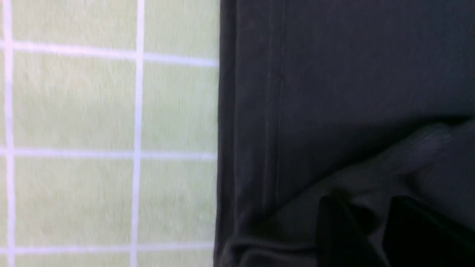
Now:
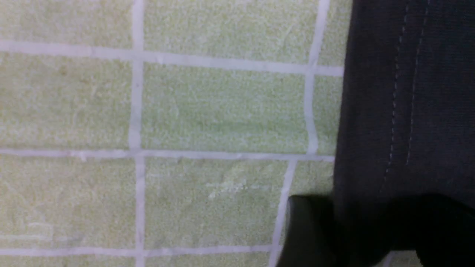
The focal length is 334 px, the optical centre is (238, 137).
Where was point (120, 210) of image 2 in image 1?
out of view
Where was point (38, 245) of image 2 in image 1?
out of view
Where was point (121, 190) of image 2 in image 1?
out of view
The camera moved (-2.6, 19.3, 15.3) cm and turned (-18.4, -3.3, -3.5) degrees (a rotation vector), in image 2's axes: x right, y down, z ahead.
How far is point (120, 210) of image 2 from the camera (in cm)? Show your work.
Same point in image 1: out of view, so can't triangulate
Depth ≈ 10.8 cm
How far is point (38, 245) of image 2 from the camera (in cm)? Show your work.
Same point in image 1: out of view, so can't triangulate
Depth ≈ 10.9 cm
